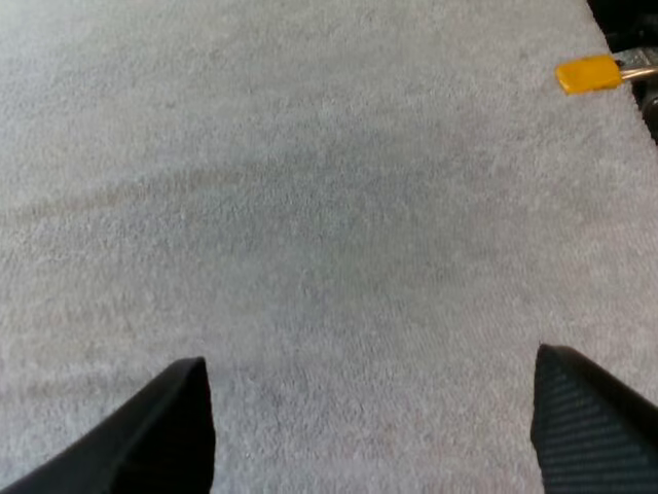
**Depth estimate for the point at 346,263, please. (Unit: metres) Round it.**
0.33 metres

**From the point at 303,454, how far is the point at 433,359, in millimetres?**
72 millimetres

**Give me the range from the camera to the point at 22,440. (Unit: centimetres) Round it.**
32 centimetres

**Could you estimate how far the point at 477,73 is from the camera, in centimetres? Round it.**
40 centimetres

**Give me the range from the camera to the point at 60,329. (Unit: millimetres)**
353 millimetres

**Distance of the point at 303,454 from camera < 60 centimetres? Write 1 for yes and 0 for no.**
1

